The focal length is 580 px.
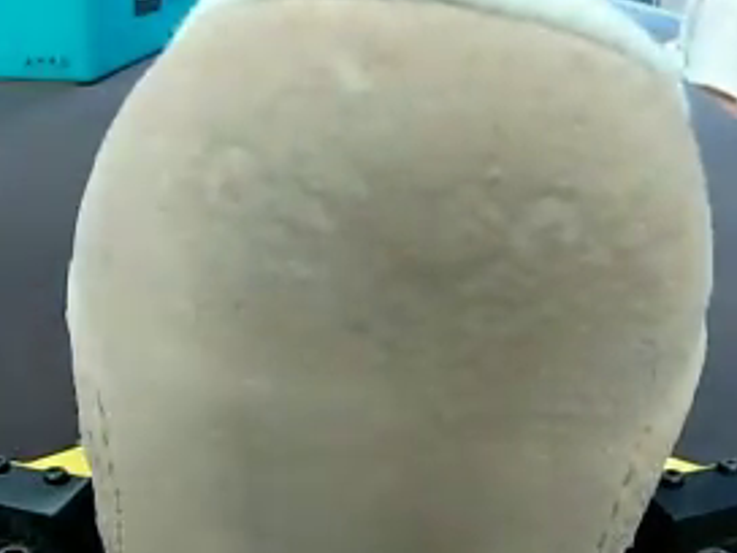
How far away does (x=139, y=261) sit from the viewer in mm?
52

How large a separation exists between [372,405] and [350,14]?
3.5 cm

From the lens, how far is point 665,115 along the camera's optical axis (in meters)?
0.048

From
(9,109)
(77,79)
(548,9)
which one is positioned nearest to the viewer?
(548,9)

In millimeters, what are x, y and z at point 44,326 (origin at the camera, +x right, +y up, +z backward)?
(-109, -19, -172)

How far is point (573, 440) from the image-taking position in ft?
0.177

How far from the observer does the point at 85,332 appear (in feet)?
0.188

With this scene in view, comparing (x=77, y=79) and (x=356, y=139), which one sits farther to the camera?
(x=77, y=79)

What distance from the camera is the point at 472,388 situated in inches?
2.04

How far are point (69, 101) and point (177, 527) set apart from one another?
0.394 metres

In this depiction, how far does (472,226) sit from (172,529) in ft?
0.154

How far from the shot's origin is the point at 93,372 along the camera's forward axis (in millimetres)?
57

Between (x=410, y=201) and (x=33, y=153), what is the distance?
0.316 metres

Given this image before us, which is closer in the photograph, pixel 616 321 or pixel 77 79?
pixel 616 321

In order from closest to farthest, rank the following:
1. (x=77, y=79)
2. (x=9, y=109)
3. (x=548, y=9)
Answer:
(x=548, y=9) < (x=9, y=109) < (x=77, y=79)

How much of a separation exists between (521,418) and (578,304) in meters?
0.012

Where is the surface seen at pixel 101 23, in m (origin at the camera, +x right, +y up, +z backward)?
(-0.217, 0.200, -0.395)

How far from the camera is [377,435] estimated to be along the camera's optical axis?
0.053 metres

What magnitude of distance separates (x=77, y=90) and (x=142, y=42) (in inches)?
4.31

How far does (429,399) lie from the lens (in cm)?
5.2

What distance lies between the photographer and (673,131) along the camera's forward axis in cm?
4.9

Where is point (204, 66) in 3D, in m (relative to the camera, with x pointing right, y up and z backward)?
(-0.015, 0.018, -0.047)
